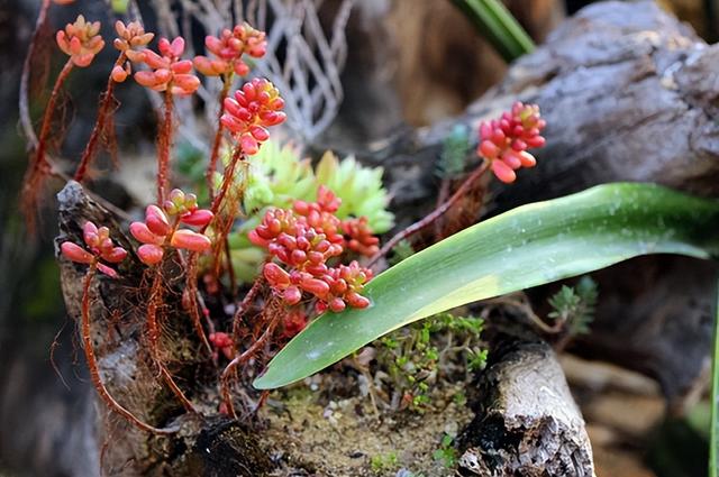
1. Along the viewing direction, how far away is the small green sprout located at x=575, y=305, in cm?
48 cm.
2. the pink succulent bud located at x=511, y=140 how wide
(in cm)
3 cm.
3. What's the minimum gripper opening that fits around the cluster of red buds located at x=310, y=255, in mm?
31 mm.
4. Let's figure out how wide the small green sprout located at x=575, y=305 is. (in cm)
2 cm.
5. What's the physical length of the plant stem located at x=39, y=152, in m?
0.07 m.
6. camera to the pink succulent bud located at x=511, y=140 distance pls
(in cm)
45 cm.
